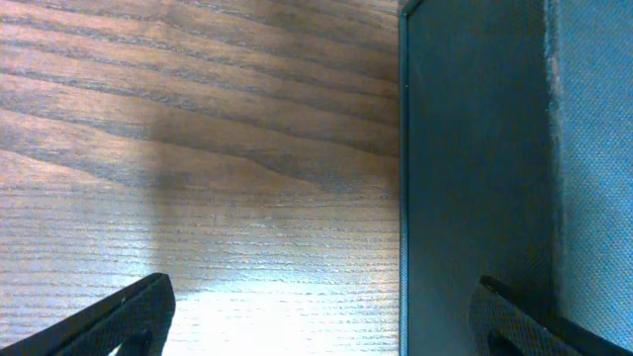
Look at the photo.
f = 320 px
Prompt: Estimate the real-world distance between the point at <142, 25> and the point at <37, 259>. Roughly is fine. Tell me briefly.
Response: Roughly 10 centimetres.

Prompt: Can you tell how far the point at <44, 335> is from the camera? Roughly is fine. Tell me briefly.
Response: Estimated at 6 centimetres.

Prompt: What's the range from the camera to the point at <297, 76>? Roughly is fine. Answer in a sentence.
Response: It's roughly 14 centimetres from the lens.

